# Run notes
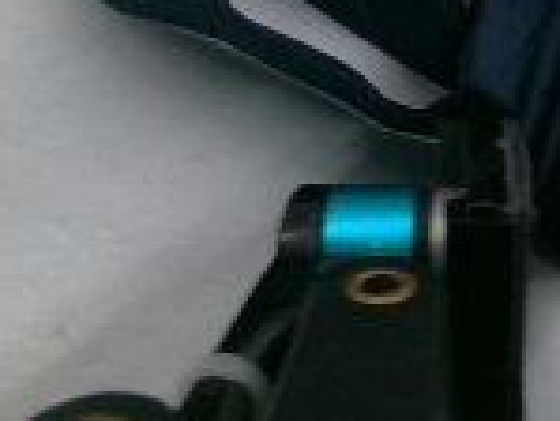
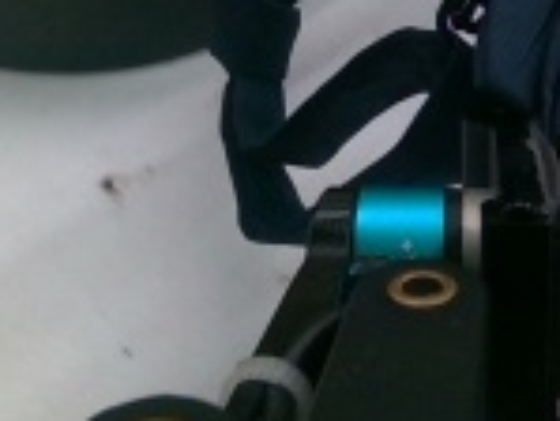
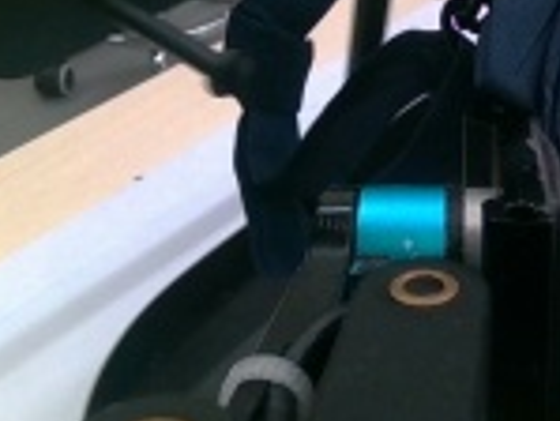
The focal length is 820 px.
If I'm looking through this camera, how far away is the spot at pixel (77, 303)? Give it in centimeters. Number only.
35
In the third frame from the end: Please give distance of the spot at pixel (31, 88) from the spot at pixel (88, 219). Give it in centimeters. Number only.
2
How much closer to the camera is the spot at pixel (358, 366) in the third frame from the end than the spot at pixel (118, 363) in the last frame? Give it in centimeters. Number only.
23
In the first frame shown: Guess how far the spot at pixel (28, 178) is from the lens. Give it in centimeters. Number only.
11
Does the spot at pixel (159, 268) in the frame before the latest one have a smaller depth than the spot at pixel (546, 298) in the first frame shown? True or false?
False
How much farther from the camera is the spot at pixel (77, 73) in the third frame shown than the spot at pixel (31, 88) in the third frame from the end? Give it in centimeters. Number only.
135
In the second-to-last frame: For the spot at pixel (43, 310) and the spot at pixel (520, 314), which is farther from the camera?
spot at pixel (43, 310)
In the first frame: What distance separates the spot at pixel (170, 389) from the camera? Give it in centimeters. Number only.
11
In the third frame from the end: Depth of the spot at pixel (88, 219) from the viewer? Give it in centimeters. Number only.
11
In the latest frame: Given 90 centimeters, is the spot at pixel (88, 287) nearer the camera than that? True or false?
True
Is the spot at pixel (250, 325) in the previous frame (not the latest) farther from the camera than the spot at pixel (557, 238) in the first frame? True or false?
True
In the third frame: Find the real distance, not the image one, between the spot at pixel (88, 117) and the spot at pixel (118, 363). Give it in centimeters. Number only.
18
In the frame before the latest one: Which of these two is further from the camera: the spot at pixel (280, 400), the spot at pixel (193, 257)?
spot at pixel (193, 257)
